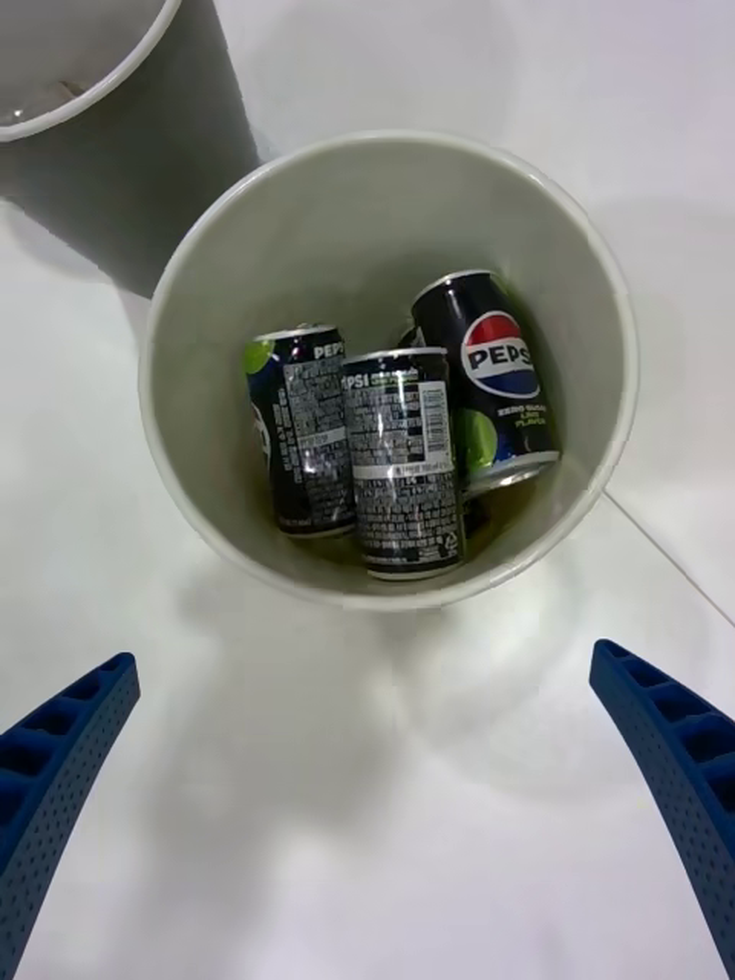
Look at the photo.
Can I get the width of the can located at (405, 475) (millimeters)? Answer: roughly 48 mm
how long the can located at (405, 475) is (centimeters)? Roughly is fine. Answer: roughly 10 cm
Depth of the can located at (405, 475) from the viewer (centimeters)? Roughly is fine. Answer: roughly 27 cm
